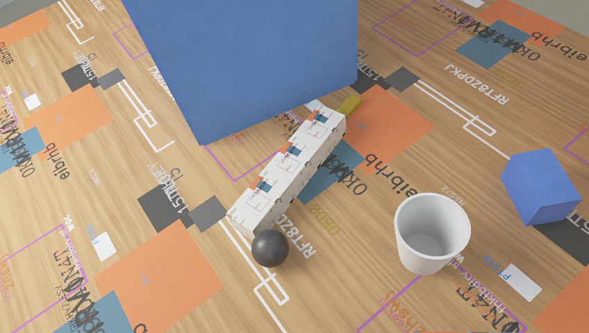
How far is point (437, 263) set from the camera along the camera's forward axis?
39.2 centimetres

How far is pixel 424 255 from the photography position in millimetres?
378

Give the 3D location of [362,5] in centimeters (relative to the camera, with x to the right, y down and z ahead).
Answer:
(12.4, -29.1, 72.5)

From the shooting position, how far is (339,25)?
1.719ft

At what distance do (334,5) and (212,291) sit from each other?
37.5cm

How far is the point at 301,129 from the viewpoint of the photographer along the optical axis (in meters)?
0.532

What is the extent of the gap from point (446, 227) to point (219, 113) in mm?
325

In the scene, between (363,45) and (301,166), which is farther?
(363,45)

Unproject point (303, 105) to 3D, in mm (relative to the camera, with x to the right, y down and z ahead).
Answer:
(14, -93, 608)

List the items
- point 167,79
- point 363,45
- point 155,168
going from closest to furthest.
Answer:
1. point 167,79
2. point 155,168
3. point 363,45

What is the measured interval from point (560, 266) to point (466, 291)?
0.104m

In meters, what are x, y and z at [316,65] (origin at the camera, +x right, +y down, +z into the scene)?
(0.031, -0.141, 0.560)

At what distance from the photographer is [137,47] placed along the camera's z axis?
0.743m

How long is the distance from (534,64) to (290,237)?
445mm

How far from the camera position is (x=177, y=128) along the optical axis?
615mm

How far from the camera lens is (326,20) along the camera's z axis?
509mm

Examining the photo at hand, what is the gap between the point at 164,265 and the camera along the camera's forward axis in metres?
0.490

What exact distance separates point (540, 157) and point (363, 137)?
21.2 centimetres

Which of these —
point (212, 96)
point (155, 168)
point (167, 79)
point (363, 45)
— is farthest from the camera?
point (363, 45)

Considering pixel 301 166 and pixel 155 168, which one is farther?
pixel 155 168

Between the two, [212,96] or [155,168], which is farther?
[155,168]

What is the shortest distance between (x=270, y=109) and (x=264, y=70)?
0.245 feet

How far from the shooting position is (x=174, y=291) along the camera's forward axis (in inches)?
18.51
